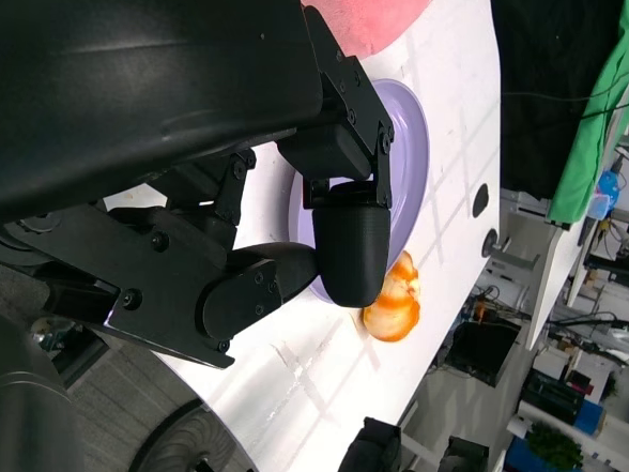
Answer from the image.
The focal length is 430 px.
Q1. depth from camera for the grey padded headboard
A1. No grey padded headboard in this image

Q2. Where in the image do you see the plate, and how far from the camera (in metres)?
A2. column 410, row 176, 0.441 m

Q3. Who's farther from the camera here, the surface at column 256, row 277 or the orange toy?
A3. The orange toy

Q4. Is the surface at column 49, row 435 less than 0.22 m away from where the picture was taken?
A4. No

